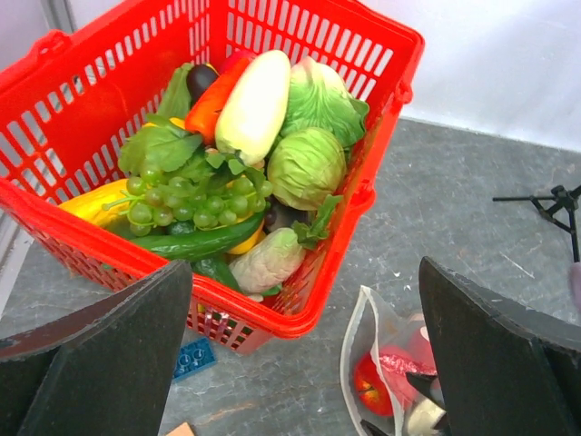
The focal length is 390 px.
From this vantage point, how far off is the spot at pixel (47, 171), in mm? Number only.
446

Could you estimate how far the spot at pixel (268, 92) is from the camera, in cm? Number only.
42.6

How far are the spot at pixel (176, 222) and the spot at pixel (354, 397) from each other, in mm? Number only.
301

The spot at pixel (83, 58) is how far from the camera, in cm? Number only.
38.9

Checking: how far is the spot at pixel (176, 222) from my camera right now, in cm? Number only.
39.9

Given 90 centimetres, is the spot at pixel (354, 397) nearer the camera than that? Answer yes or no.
yes

